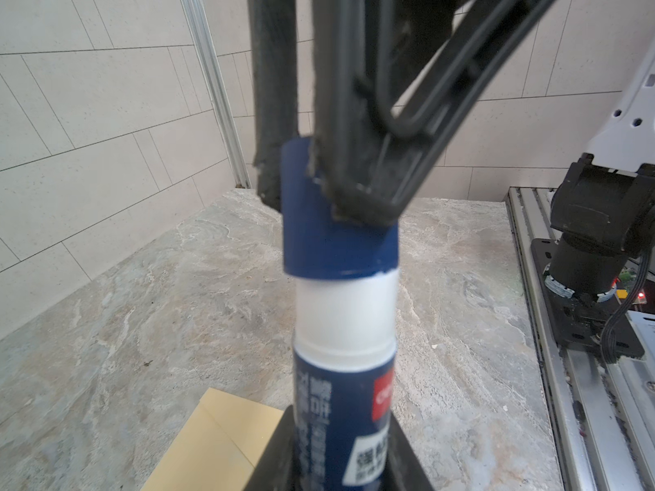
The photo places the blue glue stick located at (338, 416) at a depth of 5.6 centimeters.
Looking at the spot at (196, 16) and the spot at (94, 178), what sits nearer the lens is the spot at (94, 178).
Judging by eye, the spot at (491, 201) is 57.0 centimeters from the camera.
